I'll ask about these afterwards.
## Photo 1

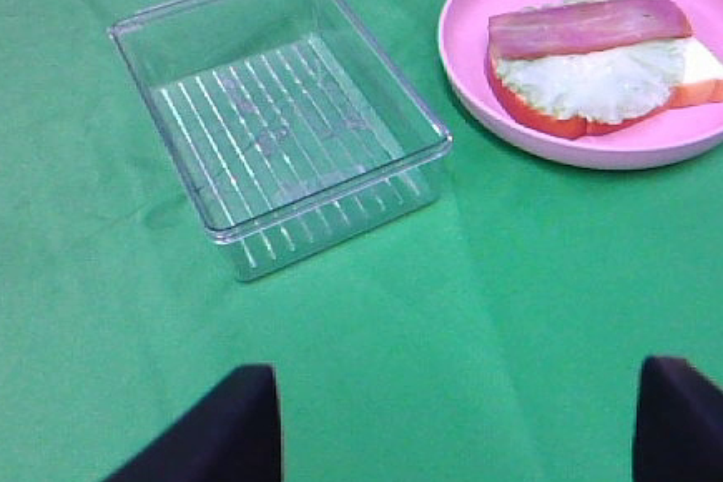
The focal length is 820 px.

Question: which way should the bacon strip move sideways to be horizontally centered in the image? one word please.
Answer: left

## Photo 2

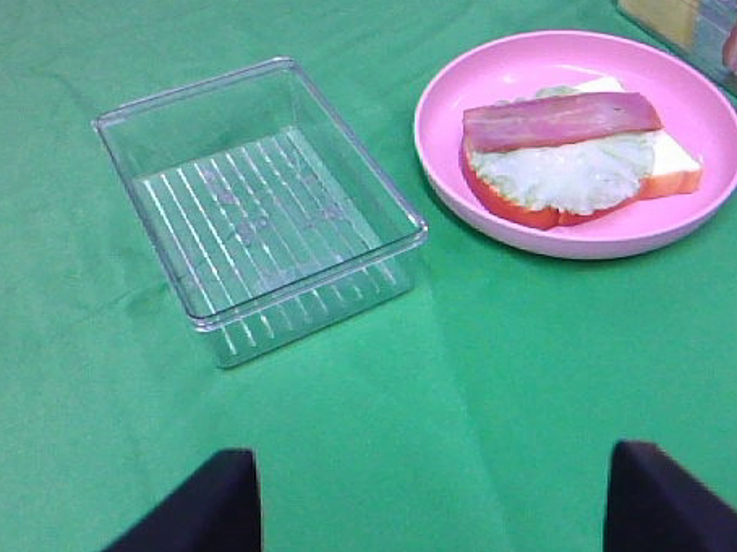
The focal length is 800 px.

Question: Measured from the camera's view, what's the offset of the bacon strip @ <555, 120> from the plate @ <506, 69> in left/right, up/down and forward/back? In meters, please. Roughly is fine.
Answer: right 0.03, down 0.05 and back 0.06

